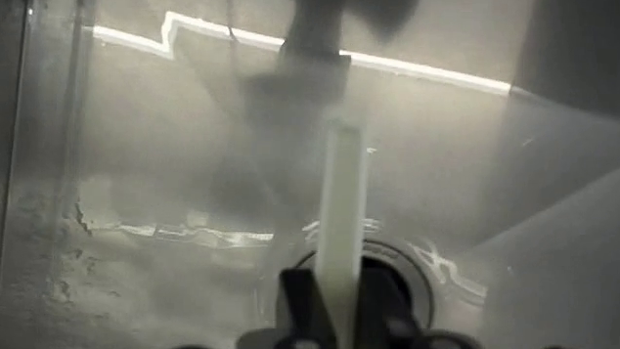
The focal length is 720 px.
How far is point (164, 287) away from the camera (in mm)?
556

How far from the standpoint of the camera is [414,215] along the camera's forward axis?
0.551m

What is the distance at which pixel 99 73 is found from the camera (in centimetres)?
51.8

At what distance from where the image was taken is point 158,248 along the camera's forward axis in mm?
549

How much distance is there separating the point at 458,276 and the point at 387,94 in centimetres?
14.9

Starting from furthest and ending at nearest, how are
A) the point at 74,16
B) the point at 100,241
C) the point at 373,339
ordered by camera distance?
the point at 100,241 > the point at 74,16 > the point at 373,339

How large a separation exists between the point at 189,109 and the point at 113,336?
19.6cm

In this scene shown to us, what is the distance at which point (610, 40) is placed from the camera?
52.9 centimetres

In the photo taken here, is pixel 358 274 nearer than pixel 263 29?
Yes

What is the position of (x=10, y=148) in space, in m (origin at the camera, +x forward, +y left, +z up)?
(0.524, 0.227, 0.021)

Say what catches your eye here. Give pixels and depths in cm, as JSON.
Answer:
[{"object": "fork", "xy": [341, 208], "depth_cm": 16.2}]

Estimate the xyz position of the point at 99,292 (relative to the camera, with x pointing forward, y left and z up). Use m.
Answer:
(0.554, 0.169, -0.095)

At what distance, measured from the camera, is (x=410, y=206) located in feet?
1.803

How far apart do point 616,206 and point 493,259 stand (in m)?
0.091

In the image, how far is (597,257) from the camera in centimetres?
56.2

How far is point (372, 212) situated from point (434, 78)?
0.343 feet

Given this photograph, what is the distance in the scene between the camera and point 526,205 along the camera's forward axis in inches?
21.75
